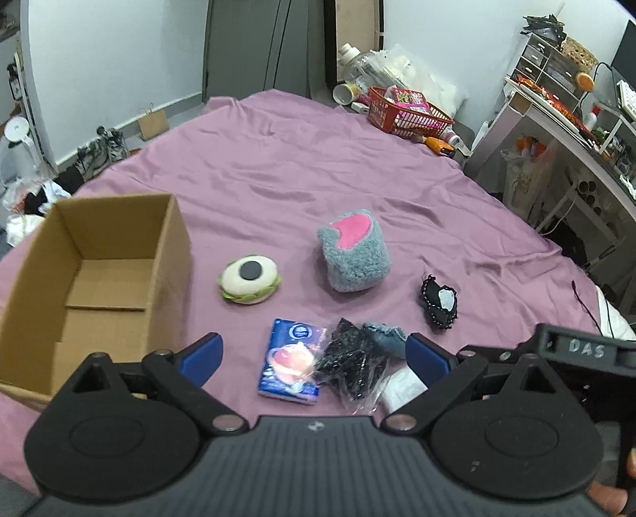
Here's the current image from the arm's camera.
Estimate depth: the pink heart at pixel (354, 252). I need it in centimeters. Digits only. 28.1
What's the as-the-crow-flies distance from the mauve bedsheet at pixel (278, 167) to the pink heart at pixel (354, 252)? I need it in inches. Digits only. 9.1
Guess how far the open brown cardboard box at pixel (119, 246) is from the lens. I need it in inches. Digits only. 11.1
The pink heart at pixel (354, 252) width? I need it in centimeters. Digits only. 6.3
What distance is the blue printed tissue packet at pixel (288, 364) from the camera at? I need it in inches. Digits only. 9.6
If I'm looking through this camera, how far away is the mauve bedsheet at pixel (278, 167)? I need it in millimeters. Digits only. 439
